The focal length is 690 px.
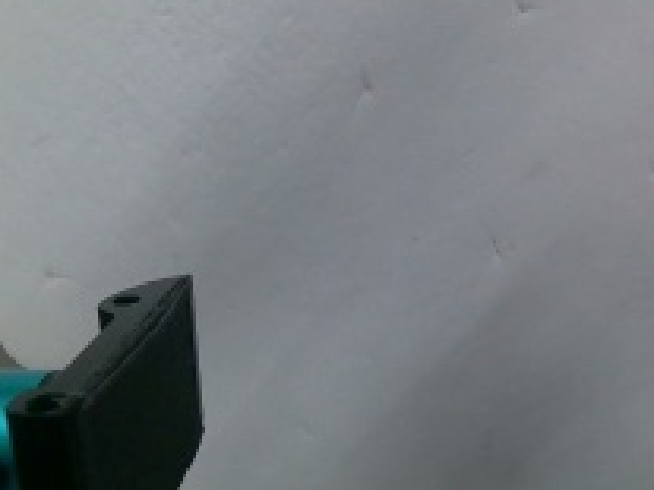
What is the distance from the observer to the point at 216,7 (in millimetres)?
167

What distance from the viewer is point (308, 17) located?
164 mm

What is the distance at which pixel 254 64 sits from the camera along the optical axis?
0.168m

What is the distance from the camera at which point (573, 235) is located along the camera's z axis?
161 mm

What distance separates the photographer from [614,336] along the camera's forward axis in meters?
0.163

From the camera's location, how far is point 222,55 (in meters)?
0.169
